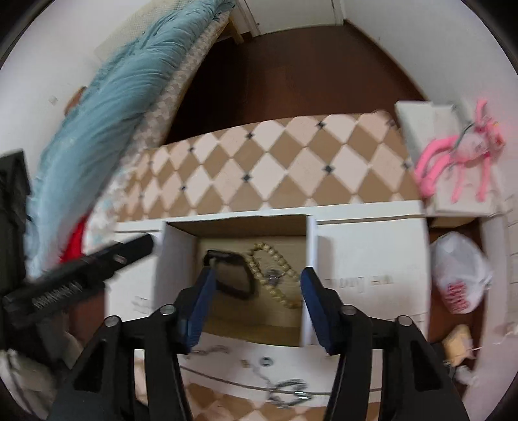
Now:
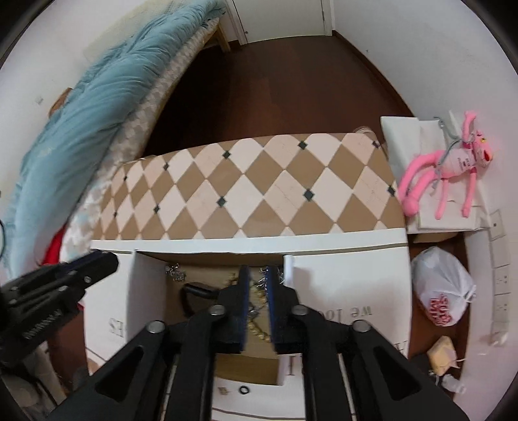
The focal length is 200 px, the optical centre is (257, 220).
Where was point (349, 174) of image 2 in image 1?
[366, 150]
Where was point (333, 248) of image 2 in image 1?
[354, 218]
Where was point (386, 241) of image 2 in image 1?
[404, 212]
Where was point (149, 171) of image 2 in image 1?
[174, 154]
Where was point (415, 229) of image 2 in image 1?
[432, 212]
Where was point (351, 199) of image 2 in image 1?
[369, 172]
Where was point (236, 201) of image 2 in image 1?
[261, 176]
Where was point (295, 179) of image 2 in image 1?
[315, 155]
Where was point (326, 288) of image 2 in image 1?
[348, 255]
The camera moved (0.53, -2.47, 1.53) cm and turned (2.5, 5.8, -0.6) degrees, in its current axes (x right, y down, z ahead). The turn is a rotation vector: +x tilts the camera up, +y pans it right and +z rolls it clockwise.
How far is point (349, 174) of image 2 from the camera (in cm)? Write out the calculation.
Same point in image 1: (366, 150)
Lens distortion: too large to triangulate
Estimated depth ≈ 25.0 cm
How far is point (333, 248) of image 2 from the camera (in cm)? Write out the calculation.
Same point in image 1: (354, 218)
Lens distortion: too large to triangulate
Estimated depth ≈ 22.4 cm
